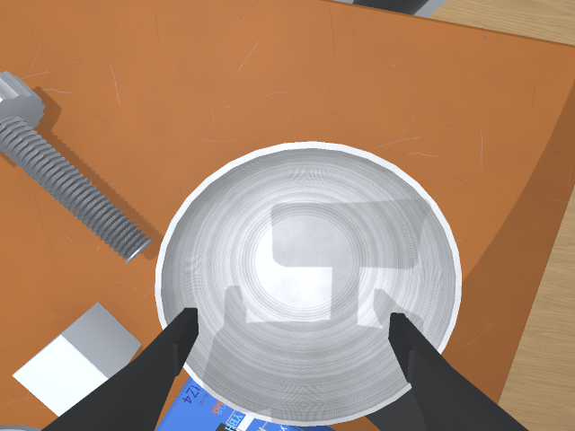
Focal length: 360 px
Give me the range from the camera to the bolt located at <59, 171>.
19.1 cm.
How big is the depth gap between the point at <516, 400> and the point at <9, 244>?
88.8 cm.
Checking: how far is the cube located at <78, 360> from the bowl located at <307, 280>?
14.1 cm.
